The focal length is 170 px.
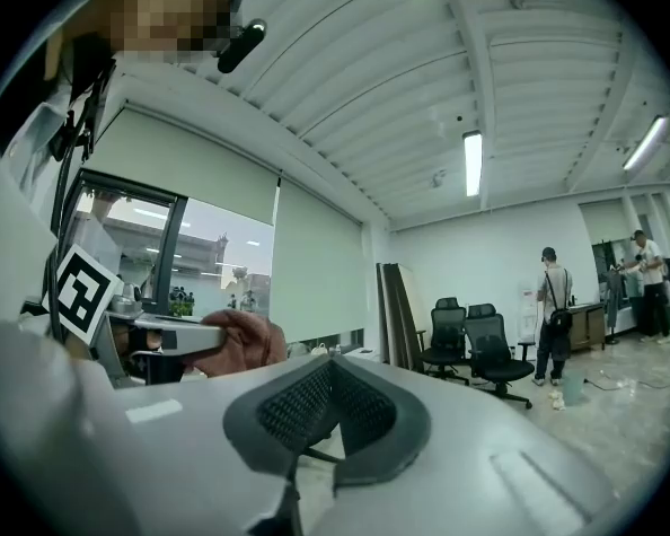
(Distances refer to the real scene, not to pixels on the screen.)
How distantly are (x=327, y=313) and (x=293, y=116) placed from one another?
2.29 metres

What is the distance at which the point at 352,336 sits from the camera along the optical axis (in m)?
2.89

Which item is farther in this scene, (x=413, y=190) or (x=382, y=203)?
(x=382, y=203)

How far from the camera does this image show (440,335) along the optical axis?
7.078 ft

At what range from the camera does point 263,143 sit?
1.44m

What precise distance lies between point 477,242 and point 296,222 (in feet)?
10.62

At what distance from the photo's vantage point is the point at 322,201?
2.36 m

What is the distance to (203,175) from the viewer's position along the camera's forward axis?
1170mm

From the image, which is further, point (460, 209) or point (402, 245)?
point (402, 245)

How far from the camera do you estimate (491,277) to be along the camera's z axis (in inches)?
95.88

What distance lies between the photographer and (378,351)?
8.626 feet

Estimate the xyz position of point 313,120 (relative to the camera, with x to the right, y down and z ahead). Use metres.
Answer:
(-0.236, -1.573, 1.485)

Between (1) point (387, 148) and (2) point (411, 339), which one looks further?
(2) point (411, 339)

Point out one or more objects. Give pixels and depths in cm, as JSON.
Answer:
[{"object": "cloth", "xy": [245, 339], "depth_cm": 19.0}]

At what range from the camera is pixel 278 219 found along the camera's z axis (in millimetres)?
1741

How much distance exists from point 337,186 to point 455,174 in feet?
6.03

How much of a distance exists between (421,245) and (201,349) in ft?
12.49

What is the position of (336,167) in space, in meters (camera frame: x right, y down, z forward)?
(0.022, -1.418, 2.216)
